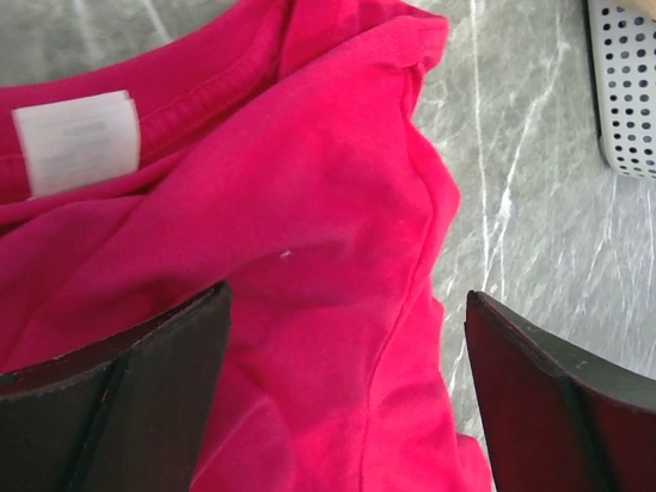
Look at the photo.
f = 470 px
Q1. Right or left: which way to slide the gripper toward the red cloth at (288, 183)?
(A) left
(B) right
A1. (A) left

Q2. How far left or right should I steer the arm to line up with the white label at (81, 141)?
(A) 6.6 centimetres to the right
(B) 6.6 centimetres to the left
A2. (B) 6.6 centimetres to the left

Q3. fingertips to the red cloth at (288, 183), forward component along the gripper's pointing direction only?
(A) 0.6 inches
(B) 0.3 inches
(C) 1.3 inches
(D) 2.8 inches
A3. (C) 1.3 inches

